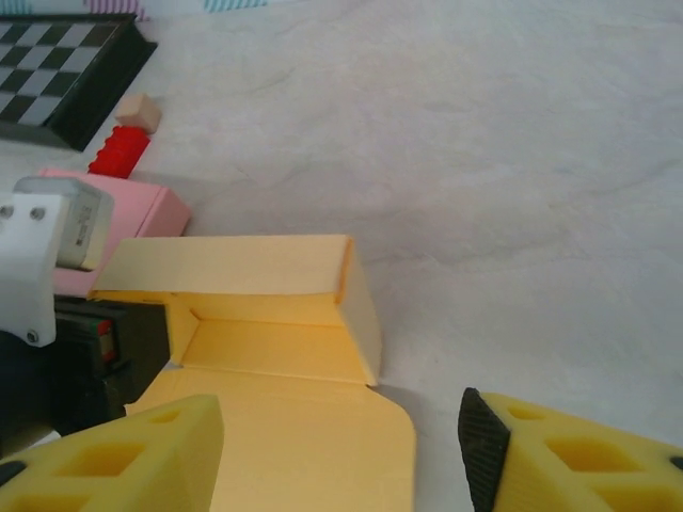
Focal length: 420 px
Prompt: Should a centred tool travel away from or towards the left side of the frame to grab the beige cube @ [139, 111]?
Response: towards

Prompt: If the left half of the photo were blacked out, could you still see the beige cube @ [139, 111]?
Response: no

